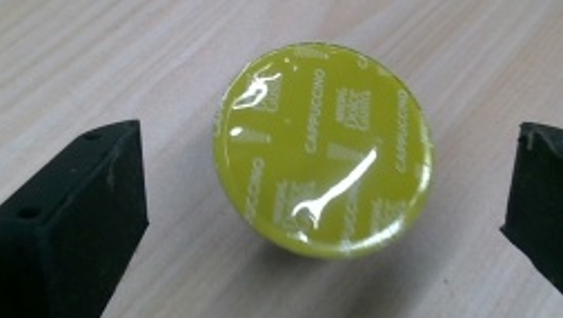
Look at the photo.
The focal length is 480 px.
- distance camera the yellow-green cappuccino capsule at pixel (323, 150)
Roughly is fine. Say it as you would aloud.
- Eleven centimetres.
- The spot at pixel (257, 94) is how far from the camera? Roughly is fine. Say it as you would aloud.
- Twelve centimetres.
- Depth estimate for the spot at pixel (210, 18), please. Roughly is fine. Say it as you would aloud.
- Seventeen centimetres.
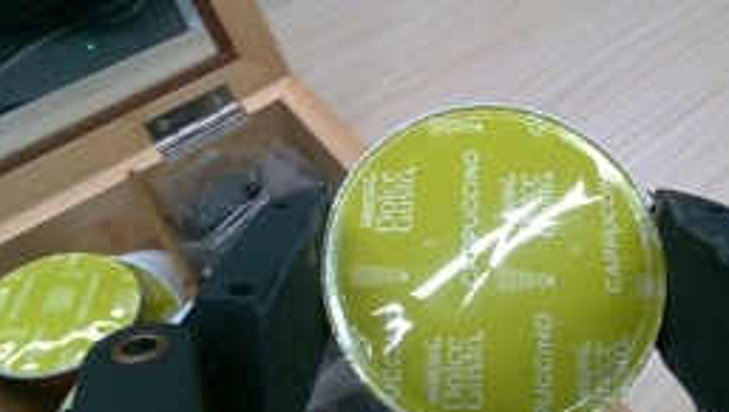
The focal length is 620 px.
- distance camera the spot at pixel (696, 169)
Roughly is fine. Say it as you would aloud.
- Twenty-nine centimetres.
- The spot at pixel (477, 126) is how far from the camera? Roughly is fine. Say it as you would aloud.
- Nine centimetres.
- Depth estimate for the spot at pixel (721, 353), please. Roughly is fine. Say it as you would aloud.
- Seven centimetres.
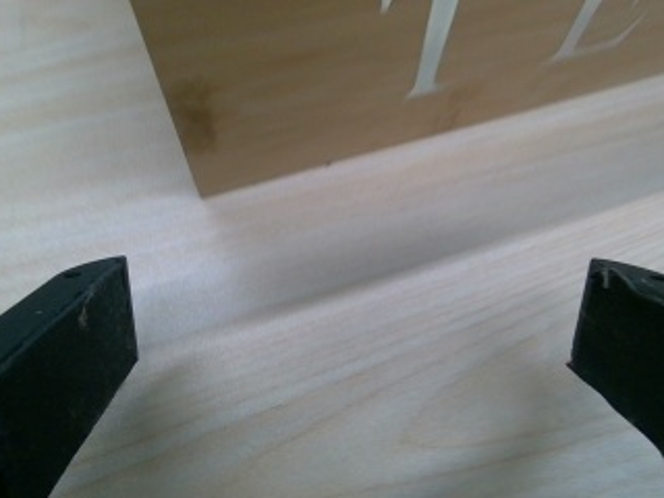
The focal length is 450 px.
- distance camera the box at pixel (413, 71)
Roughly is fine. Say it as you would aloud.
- Eleven centimetres.
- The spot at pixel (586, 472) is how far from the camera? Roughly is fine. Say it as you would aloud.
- Nine centimetres.
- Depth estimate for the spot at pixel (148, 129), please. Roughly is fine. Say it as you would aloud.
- Fourteen centimetres.
